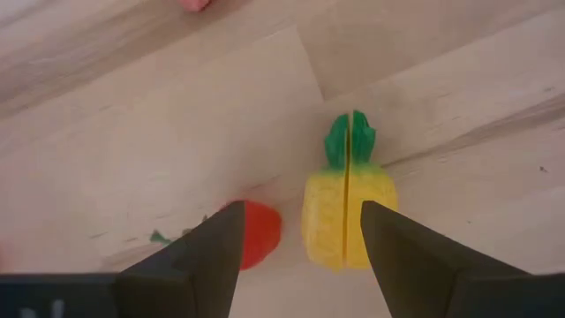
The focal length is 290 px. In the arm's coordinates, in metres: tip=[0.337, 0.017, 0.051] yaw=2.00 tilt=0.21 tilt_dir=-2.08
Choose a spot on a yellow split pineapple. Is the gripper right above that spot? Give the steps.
Yellow split pineapple: at (351, 182)
Where the gripper would land: (309, 183)
Error right in the picture ~ 0.020 m
Error up in the picture ~ 0.004 m
Picture right, in the arm's axes = (cos(yaw), sin(yaw)) = (cos(2.00), sin(2.00)) = (-0.416, 0.909)
Picture up, in the arm's axes = (-sin(yaw), cos(yaw)) = (-0.909, -0.416)
Move = error right * picture right + error up * picture up = 0.020 * (-0.416, 0.909) + 0.004 * (-0.909, -0.416) = (-0.012, 0.017) m
New position = tip + move = (0.337, 0.017) + (-0.012, 0.017) = (0.325, 0.034) m
Distance to move = sqrt((-0.012)**2 + 0.017**2) = 0.021 m
Lined up (within 0.02 m)? 0.021 >= 0.02, so no
